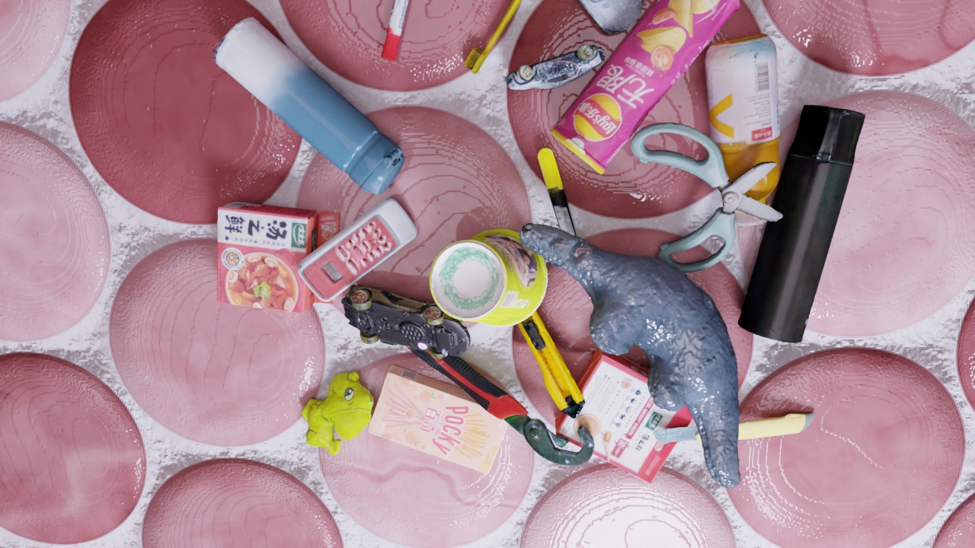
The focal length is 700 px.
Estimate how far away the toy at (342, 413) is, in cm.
84.3
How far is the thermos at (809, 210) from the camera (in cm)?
72.8
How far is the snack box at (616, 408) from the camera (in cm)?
81.3
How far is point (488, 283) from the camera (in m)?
0.676
